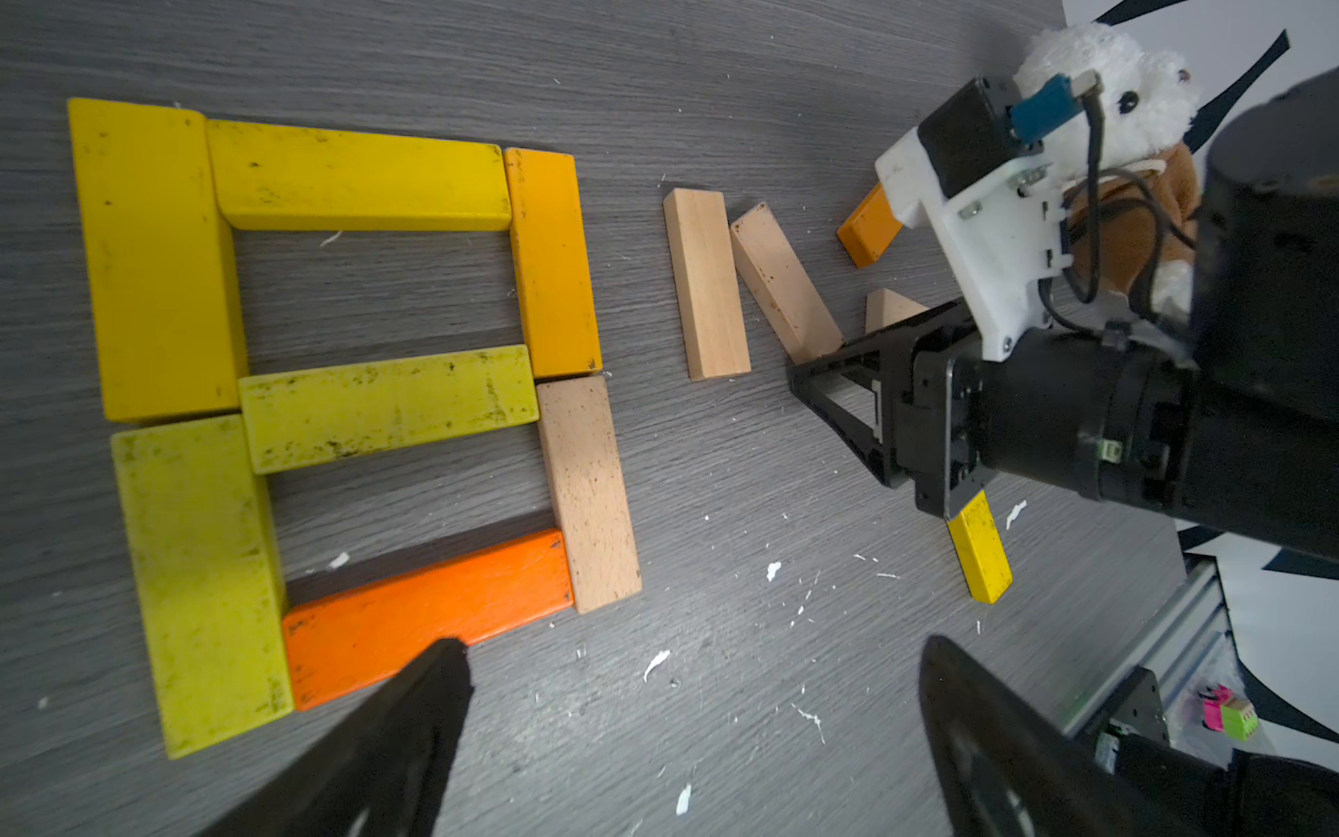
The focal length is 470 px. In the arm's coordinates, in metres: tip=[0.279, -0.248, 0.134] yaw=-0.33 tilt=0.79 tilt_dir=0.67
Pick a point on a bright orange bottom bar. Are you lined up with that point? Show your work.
Bright orange bottom bar: at (427, 616)
Where the gripper would land if lowered straight down: (555, 582)
Offset right in the picture ≈ -0.044 m
Offset up in the picture ≈ -0.007 m
Picture right, in the arm's axes = (cos(yaw), sin(yaw)) = (cos(-0.33), sin(-0.33)) = (0.946, -0.324)
Picture up, in the arm's axes = (-sin(yaw), cos(yaw)) = (0.324, 0.946)
Move = offset right · picture right + offset up · picture up = -0.044 · (0.946, -0.324) + (-0.007) · (0.324, 0.946) = (-0.044, 0.008) m
Goal = tip + move = (0.279, -0.248) + (-0.044, 0.008) = (0.235, -0.240) m
Distance to move = √((-0.044)² + 0.008²) = 0.045 m
Lined up (within 0.02 m)? 0.045 ≥ 0.02, so no
